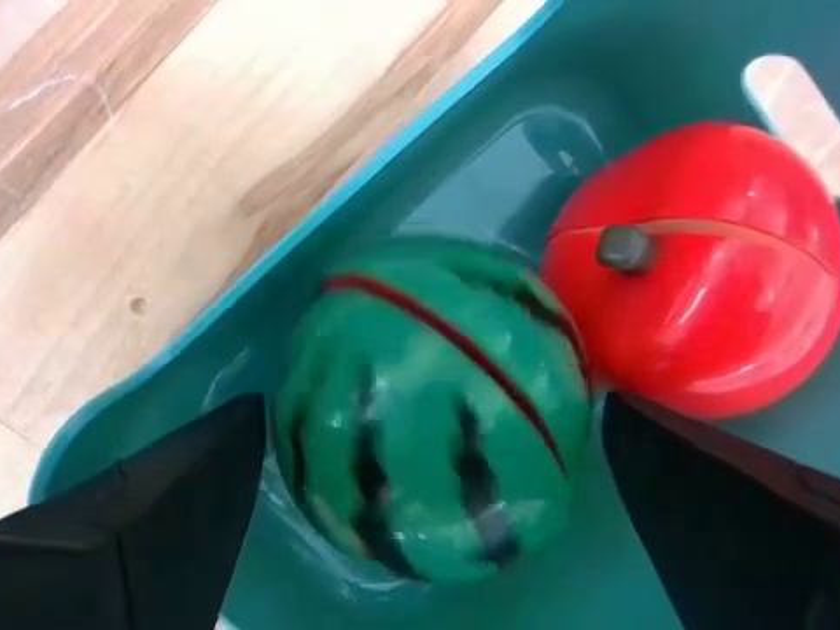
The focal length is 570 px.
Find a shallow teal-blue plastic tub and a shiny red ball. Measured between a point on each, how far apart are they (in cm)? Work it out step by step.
Shallow teal-blue plastic tub: pixel (615, 69), depth ~ 12.4 cm
Shiny red ball: pixel (700, 289), depth ~ 9.8 cm
Difference across the image ~ 5.0 cm
Depth difference = 12.4 - 9.8 = 2.6 cm
Distance = sqrt(difference across the image**2 + depth difference**2) = sqrt(5.0**2 + 2.6**2) = 5.6 cm
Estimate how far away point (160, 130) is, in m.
0.131
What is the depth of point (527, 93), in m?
0.132
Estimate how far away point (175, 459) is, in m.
0.075
